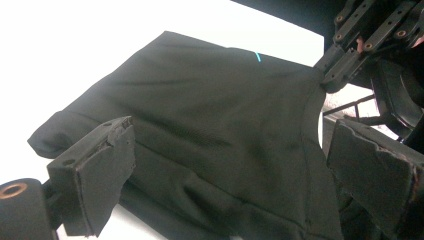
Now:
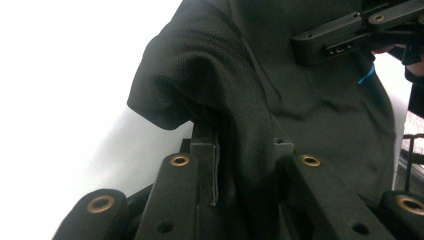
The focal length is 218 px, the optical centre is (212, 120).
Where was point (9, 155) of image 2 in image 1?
out of view
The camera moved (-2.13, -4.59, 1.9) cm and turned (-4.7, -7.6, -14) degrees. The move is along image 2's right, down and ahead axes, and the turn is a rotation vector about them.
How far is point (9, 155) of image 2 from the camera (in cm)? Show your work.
Match in image 1: out of view, so can't triangulate
Estimated depth ≈ 14.3 cm
